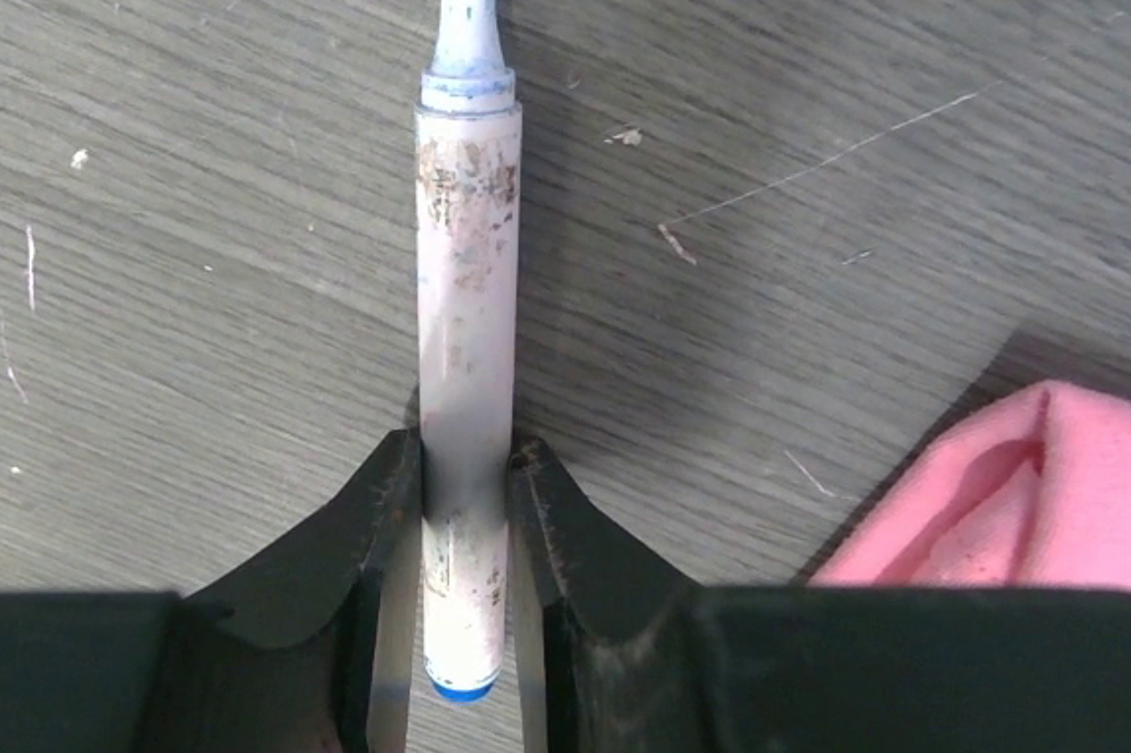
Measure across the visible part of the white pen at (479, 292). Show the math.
Physical span ≈ 1.4 cm
Endpoints: (418, 292), (515, 292)
Span in pixels = 515 − 418 = 97 px
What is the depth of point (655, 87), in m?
0.12
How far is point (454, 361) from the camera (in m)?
0.13
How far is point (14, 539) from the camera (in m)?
0.18
